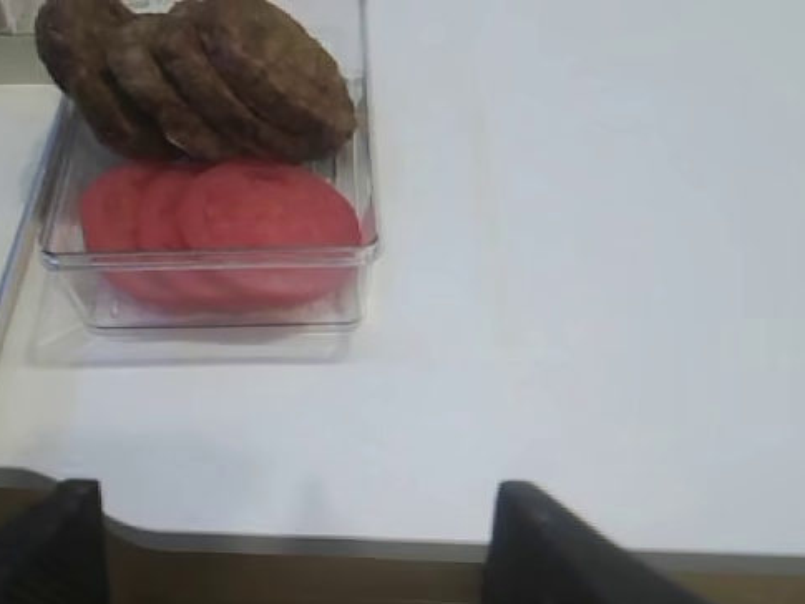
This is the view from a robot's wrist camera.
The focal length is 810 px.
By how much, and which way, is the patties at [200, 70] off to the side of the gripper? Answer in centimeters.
Left: 4.1 centimeters.

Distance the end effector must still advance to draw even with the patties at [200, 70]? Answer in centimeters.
26.9 centimeters.

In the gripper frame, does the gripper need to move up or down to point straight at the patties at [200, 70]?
Up.

